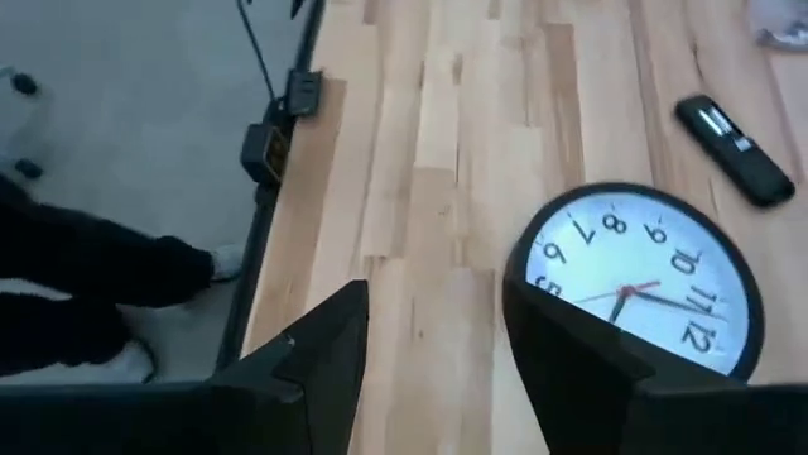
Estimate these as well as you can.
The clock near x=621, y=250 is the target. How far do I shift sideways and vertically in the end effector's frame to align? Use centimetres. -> right by 19.0 / down by 9.4
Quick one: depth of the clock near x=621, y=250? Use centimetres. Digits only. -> 37.0
